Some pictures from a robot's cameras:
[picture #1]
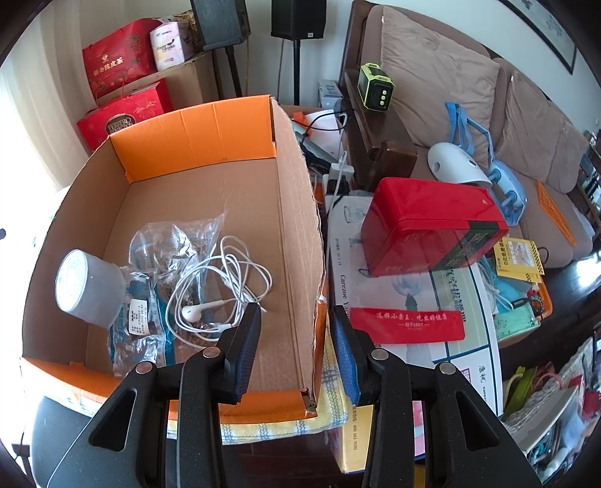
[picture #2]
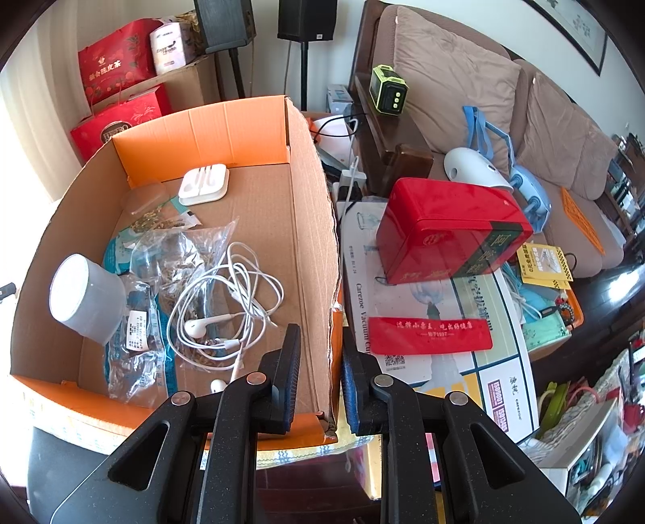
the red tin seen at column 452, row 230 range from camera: 22 cm
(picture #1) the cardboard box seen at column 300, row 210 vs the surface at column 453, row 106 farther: the surface at column 453, row 106
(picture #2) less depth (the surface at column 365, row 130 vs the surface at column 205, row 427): the surface at column 205, row 427
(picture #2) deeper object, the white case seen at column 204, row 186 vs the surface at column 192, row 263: the white case seen at column 204, row 186
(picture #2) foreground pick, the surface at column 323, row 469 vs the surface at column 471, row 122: the surface at column 323, row 469
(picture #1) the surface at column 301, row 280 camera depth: 17 cm
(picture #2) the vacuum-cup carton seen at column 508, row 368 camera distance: 24 cm
